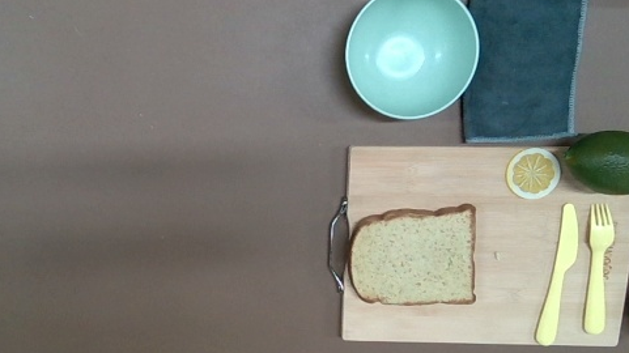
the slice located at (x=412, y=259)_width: 140 millimeters
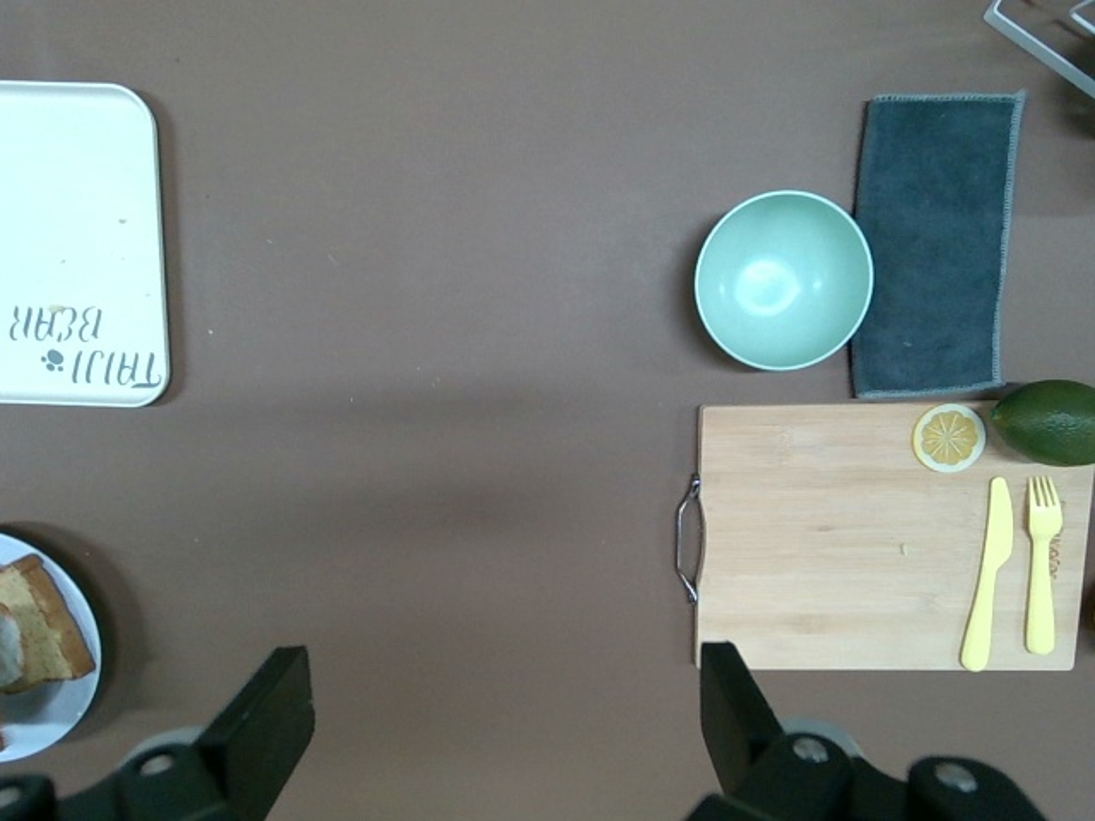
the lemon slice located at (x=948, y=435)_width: 58 millimeters
